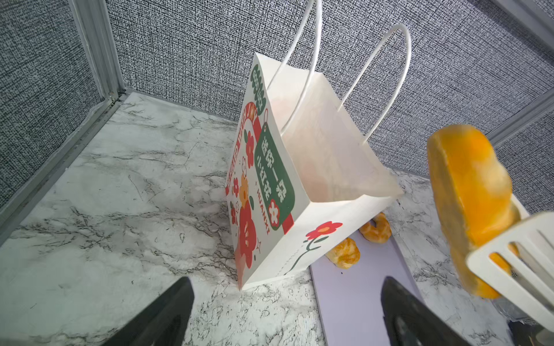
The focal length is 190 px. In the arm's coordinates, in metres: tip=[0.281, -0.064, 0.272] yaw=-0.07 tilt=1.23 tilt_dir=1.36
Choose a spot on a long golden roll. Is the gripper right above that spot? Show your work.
Long golden roll: at (467, 186)
Going straight down, the gripper lands at: (215, 335)
Gap right in the image ~ 0.097 m
Gap up in the image ~ 0.047 m
Image right, in the arm's axes = (cos(yaw), sin(yaw)) = (cos(-0.07), sin(-0.07)) = (0.998, -0.070)
Image up, in the arm's axes = (-sin(yaw), cos(yaw)) = (0.070, 0.998)
Move = gap right * image right + gap up * image up = 0.097 * (0.998, -0.070) + 0.047 * (0.070, 0.998) = (0.100, 0.040) m
Target = tip + move = (0.281, -0.064) + (0.100, 0.040) = (0.381, -0.024) m
Length of the move = sqrt(0.100**2 + 0.040**2) = 0.108 m
Lined up (within 0.02 m)? 0.108 >= 0.02, so no
